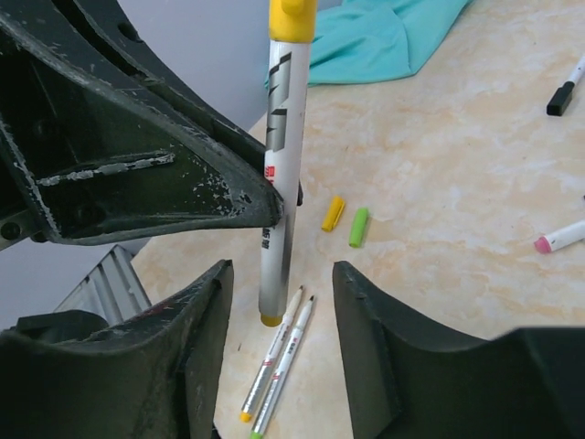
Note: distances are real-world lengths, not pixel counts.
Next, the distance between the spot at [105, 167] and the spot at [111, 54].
Going straight from the spot at [105, 167] to the spot at [111, 54] covers 3.6 cm.
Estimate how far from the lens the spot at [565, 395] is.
The distance between the lens and the spot at [565, 395] is 3.1 cm.
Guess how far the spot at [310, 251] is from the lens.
The distance from the camera to the spot at [310, 251] comes out to 38.7 cm.
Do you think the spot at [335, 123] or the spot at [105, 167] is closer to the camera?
Of the two, the spot at [335, 123] and the spot at [105, 167], the one nearest the camera is the spot at [105, 167].
